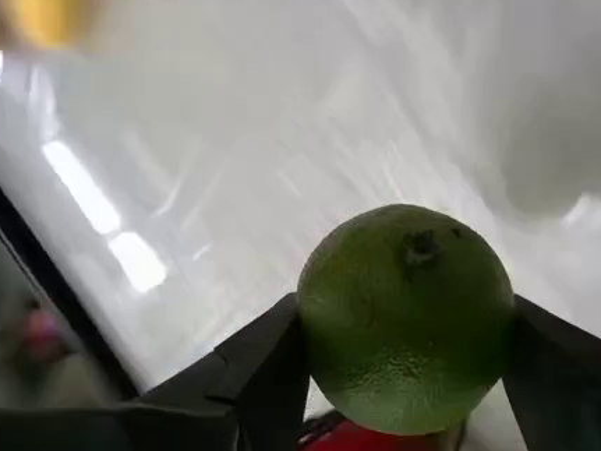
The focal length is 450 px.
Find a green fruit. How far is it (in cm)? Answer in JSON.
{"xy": [406, 292], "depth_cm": 8.2}
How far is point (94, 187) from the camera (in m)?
0.318
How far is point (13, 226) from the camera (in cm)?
39.3
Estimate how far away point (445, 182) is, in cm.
17.8
